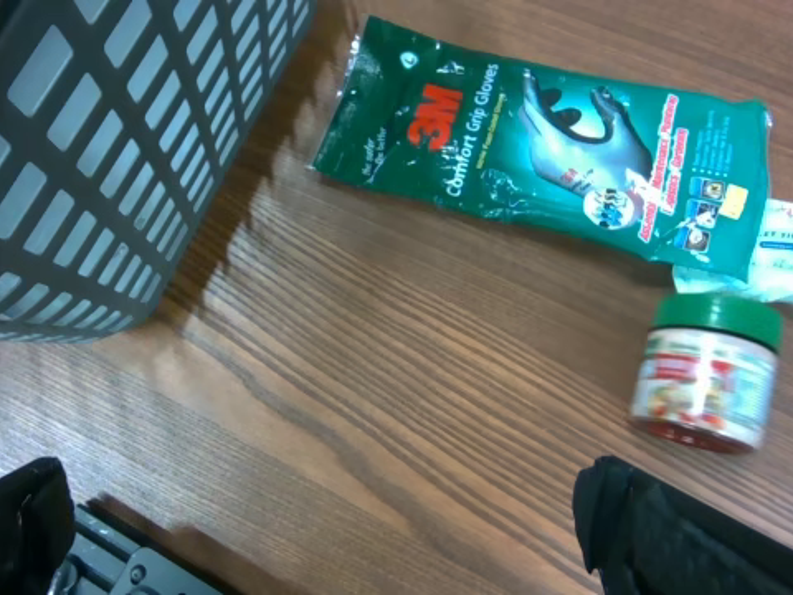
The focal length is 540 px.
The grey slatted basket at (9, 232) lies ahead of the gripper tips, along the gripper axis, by 101 millimetres.
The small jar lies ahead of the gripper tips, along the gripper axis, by 194 millimetres.
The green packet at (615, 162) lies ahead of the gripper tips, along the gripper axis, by 301 millimetres.
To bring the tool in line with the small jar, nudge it right.
